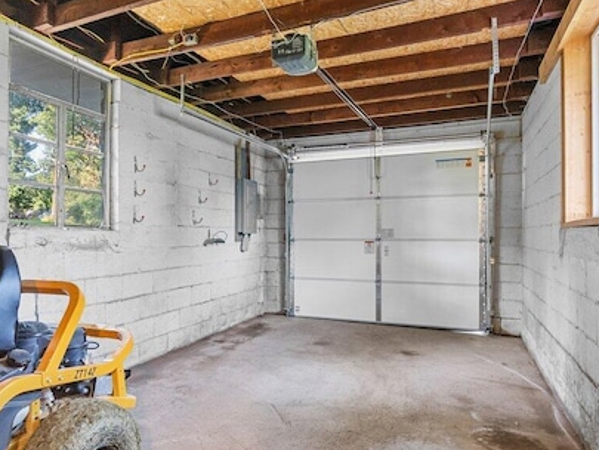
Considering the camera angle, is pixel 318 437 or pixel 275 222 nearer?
pixel 318 437

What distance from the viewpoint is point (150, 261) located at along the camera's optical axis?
4.16 metres

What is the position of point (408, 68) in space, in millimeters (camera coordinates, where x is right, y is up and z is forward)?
(918, 1337, 4047)

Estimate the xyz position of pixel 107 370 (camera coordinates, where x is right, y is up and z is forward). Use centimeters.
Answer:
(-87, -66, 189)

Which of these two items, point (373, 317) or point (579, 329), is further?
point (373, 317)

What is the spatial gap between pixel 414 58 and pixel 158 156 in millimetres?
2497

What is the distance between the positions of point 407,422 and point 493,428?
51 cm

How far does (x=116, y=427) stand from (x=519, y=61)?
438cm

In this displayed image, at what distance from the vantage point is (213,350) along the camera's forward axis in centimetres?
454

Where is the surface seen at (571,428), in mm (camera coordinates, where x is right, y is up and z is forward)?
(1662, -1264, 2863)

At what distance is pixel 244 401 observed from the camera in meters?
3.11

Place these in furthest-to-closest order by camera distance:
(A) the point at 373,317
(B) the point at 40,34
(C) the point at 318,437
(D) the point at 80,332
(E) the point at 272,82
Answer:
(A) the point at 373,317
(E) the point at 272,82
(B) the point at 40,34
(C) the point at 318,437
(D) the point at 80,332

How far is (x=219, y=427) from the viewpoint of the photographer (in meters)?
2.68

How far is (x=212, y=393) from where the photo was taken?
3269mm

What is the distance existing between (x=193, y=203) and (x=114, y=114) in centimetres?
139

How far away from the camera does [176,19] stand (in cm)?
325

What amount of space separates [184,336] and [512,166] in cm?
434

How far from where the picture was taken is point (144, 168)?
407cm

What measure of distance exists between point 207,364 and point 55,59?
2847mm

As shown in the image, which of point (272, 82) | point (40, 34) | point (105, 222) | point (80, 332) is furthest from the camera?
point (272, 82)

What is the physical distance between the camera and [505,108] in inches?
213

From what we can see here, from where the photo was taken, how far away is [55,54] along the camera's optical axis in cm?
324

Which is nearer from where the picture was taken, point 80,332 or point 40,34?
point 80,332
